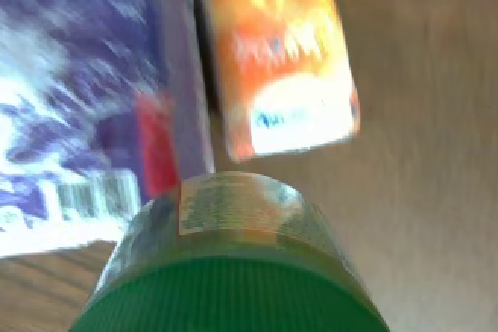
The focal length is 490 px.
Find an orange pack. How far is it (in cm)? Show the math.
Pixel: (286, 91)
Edge pixels: (214, 61), (344, 38)
Size in the image = sqrt((344 - 214)**2 + (61 - 38)**2) = 132 px
Physical size ~ 5.2 cm
Depth = focal length * physical size / size in the image = 490 * 5.2 / 132 = 19.3 cm
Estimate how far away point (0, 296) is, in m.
0.245
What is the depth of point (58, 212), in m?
0.177
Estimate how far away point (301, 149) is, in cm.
22.5
